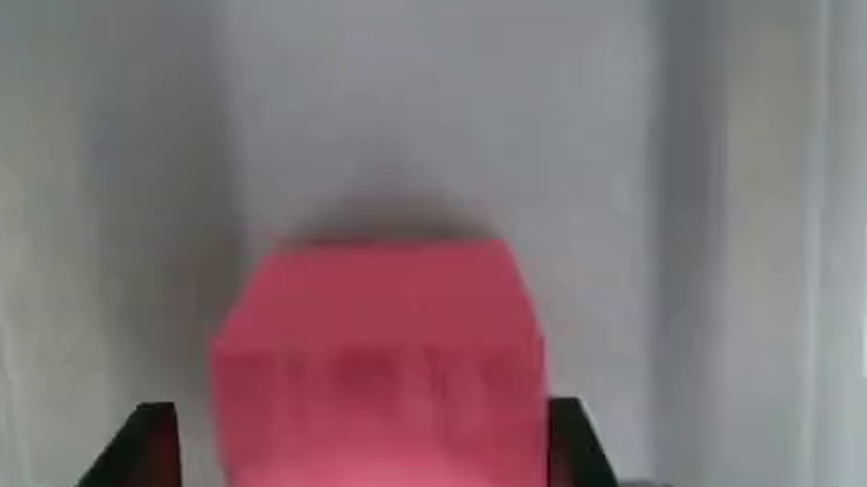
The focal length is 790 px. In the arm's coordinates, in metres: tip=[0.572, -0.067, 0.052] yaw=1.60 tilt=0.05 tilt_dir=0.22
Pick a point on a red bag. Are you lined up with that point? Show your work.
Red bag: pixel (376, 408)
Going straight down, the gripper lands at: (365, 420)
Offset right in the image ≈ 0.003 m
Offset up in the image ≈ 0.016 m
Image right, in the arm's axes = (cos(yaw), sin(yaw)) = (cos(1.60), sin(1.60)) = (-0.029, 1.000)
Image up, in the arm's axes = (-sin(yaw), cos(yaw)) = (-1.000, -0.029)
Move = offset right × image right + offset up × image up = 0.003 × (-0.029, 1.000) + 0.016 × (-1.000, -0.029) = (-0.016, 0.003) m
Goal = tip + move = (0.572, -0.067) + (-0.016, 0.003) = (0.556, -0.064) m
Length of the move = √((-0.016)² + 0.003²) = 0.016 m
Lined up (within 0.02 m)? 0.016 < 0.02, so yes
